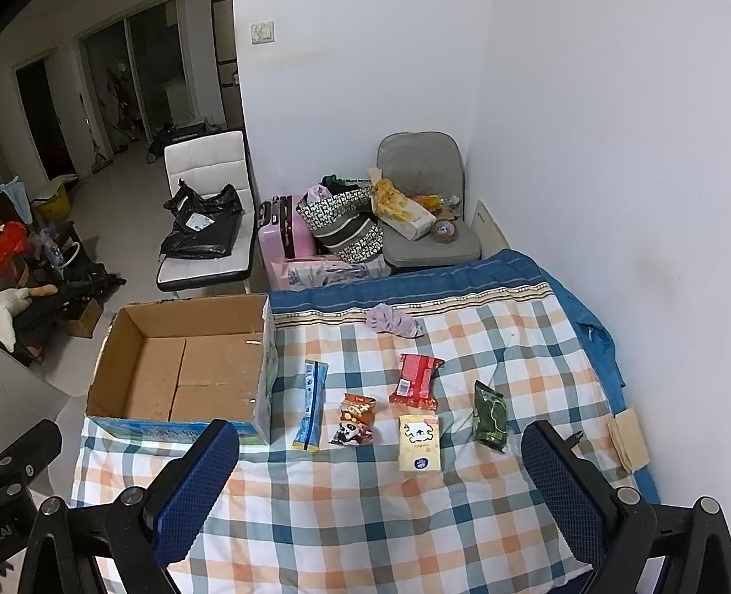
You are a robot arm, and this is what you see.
[request] Could you estimate how far the red packet at pixel <416, 379> is from the camera? Use mm. Digits only.
[reply] 594
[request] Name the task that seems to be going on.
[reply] packing small packets into a box
[request] Is the yellow tissue pack at pixel <421, 442> further back in the scene than the point at <140, 334>? (Y/N)
[reply] N
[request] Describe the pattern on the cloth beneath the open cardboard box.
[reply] checked plaid
[request] Estimate how far from the lens the green packet at pixel <489, 414> is. Use mm. Digits only.
[reply] 537
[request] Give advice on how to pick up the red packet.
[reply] Grip it gently so that the packet and its contents aren't crushed.
